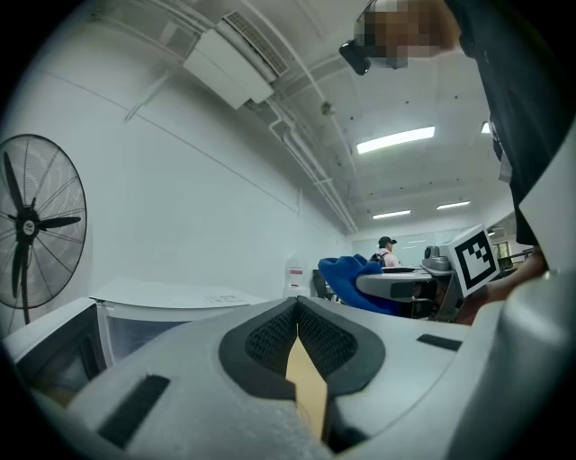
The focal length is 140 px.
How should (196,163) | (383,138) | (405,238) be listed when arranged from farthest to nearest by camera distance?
(405,238), (383,138), (196,163)

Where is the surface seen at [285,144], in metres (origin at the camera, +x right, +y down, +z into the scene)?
(-0.088, -1.218, 1.755)

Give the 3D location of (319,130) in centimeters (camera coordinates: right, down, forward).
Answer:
(54.1, -197.8, 234.8)

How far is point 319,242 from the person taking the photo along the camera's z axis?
10.013ft

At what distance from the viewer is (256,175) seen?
5.787 ft

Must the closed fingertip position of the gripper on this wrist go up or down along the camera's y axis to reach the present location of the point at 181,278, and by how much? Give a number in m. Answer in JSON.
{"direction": "down", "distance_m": 0.355}

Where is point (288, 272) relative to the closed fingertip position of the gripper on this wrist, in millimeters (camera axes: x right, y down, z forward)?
(-59, 598, 1876)

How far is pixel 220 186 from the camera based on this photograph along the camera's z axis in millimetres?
1303

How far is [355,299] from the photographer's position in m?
0.16

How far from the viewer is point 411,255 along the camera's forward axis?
373.1cm

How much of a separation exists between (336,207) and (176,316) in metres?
3.51

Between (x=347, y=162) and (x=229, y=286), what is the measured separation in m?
3.65

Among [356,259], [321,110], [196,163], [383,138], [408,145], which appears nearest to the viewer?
[356,259]

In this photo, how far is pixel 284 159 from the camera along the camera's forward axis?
2341 mm

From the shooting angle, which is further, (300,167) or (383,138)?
(300,167)

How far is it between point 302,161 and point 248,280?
1917 mm

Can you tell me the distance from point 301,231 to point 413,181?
3.82 metres

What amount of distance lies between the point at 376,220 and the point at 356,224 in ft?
2.57

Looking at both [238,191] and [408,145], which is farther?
[408,145]

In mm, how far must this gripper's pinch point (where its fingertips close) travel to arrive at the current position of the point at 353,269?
110

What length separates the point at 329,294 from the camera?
2.44 meters

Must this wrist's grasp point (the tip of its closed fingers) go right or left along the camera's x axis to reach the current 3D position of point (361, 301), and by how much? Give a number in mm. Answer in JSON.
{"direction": "right", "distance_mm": 85}

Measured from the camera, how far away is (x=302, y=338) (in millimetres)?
89

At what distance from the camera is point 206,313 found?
0.24 metres

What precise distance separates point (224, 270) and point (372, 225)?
5249mm

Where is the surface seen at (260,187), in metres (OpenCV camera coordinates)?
(-0.429, -0.578, 1.794)
